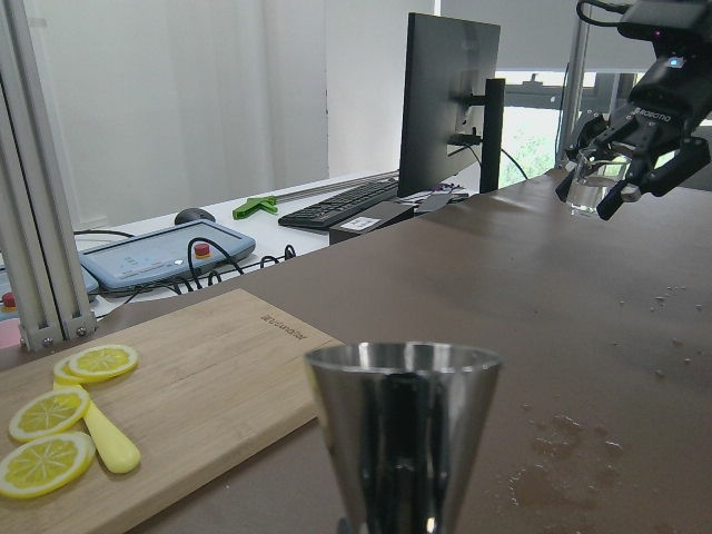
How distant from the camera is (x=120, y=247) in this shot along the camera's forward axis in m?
1.035

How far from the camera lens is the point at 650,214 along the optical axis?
97.3cm

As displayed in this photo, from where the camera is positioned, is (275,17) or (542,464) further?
(275,17)

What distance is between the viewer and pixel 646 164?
49.8 centimetres

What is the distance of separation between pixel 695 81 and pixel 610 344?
10.55 inches

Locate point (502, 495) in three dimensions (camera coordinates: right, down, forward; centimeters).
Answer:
(10.0, 15.6, 35.7)

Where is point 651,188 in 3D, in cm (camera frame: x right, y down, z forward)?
(28.2, -7.8, 49.5)

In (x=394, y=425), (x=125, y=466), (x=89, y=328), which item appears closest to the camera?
(x=394, y=425)

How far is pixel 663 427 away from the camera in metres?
0.419

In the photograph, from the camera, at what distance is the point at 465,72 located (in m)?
1.088

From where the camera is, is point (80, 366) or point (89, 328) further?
point (89, 328)

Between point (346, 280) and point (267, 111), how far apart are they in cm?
204.7

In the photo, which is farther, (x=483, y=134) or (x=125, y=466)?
(x=483, y=134)

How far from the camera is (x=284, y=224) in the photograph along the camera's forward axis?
123.4cm

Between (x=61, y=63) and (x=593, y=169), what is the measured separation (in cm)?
229.4

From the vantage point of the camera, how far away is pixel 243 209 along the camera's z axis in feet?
4.333

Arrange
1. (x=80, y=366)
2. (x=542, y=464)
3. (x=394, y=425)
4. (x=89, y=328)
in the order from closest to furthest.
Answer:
(x=394, y=425) → (x=542, y=464) → (x=80, y=366) → (x=89, y=328)

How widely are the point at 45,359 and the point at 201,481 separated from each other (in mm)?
234

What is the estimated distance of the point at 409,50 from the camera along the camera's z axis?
2.849 feet

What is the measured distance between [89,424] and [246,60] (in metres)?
2.357

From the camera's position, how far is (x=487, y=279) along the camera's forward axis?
2.293ft

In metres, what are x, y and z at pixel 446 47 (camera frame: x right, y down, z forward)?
(0.170, -0.420, 0.976)

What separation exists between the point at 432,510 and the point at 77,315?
0.530 meters
